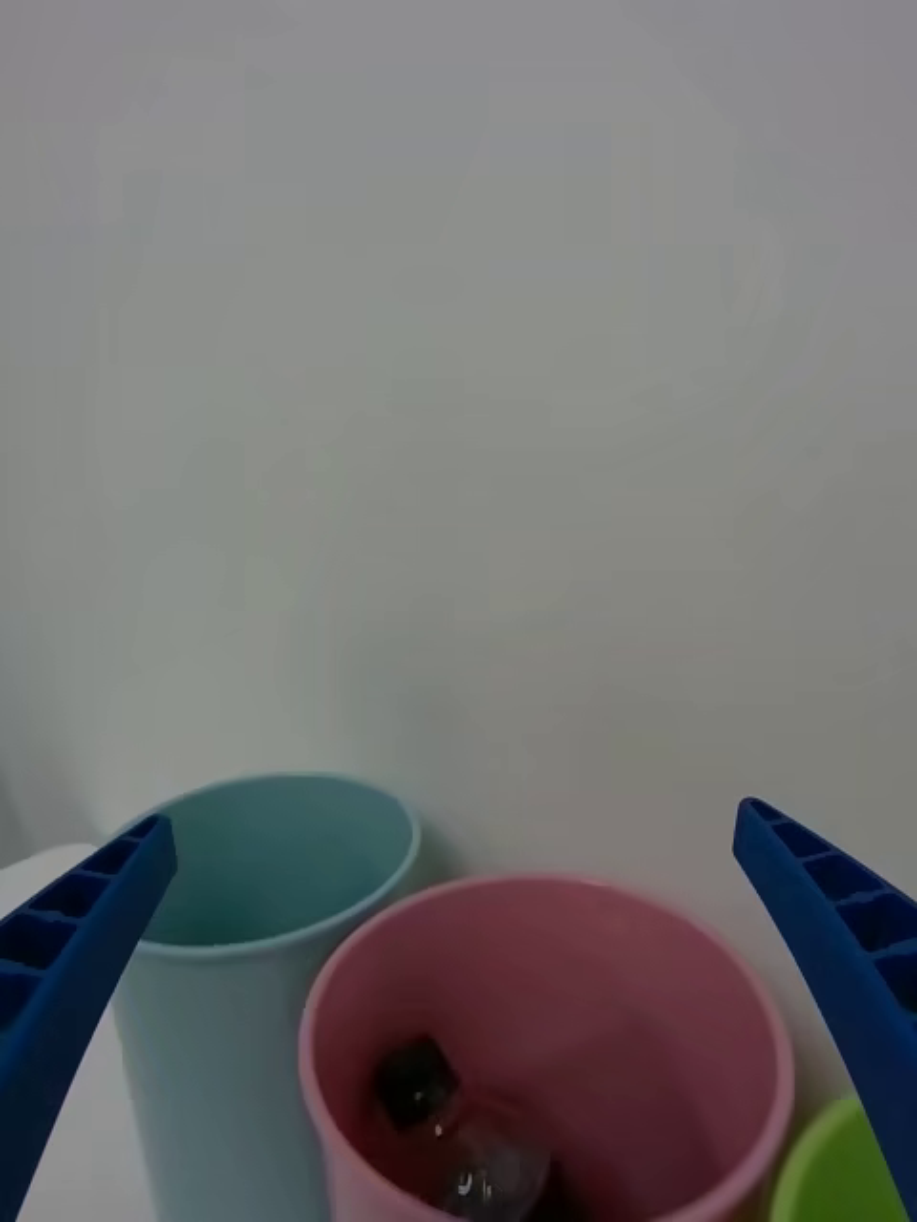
Which should a helper touch first if told to work through the objects from left to right in this photo, the black cap at (411,1083) or the lime green cup at (839,1165)?
(1) the black cap (2) the lime green cup
=> 1
To push the lime green cup at (839,1165) aside, should the gripper travel along the left or right part of the frame?
(1) right (2) left
=> 1
